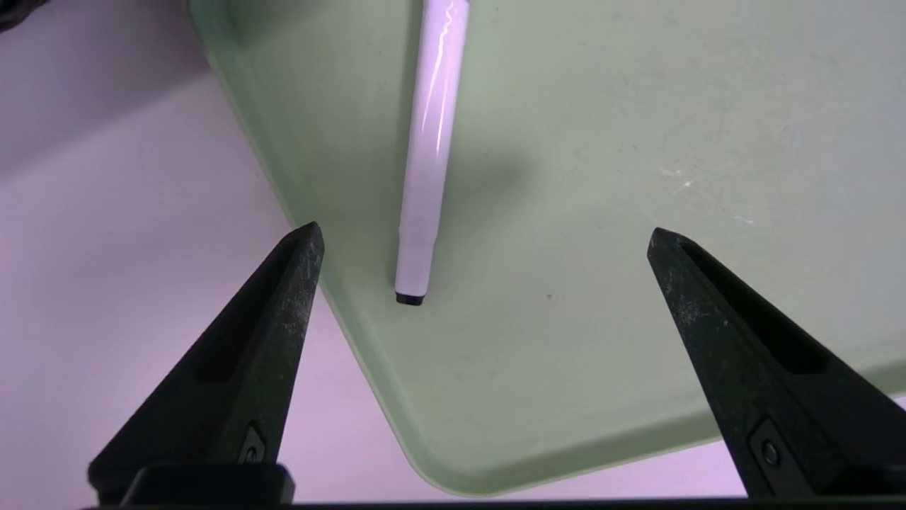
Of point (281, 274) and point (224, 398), point (281, 274) is lower.
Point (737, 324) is 4 in above the table.
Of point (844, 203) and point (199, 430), point (844, 203) is lower.
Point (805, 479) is 5 in above the table.
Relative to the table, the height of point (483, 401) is 0 in.
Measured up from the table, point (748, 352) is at 5 in.
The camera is 8 in above the table.
